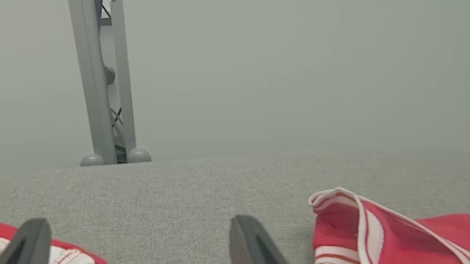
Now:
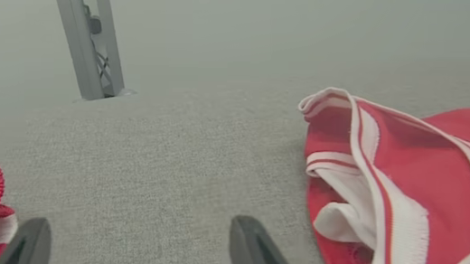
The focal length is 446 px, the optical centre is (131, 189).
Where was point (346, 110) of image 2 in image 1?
[353, 209]
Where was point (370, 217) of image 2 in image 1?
out of view
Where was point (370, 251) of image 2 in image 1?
out of view
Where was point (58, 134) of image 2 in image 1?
[77, 201]
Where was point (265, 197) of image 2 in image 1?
out of view
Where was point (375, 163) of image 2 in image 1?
out of view
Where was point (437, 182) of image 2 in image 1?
out of view
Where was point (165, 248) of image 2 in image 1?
out of view
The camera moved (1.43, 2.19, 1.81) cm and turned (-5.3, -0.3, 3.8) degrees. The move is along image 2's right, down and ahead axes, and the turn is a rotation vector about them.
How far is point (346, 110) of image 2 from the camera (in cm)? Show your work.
In image 1: (353, 209)
Lens distortion: small
With the camera's turn undone = (353, 209) rotated by (5.3, 0.3, -3.8) degrees = (356, 153)
Parallax in y = 153 - 110 = 43 px
Pixels from centre = 153 - 189 = -36 px
Depth = (focal length * move down - pixels from centre * move ahead) / parallax = (446 * 2.19 - (-36) * 1.81) / 43 = (976.74 - (-65.16)) / 43 = 1041.9 / 43 = 24.2 cm
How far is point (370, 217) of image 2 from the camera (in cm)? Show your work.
In image 1: out of view, so can't triangulate
Estimated depth ≈ 18.2 cm
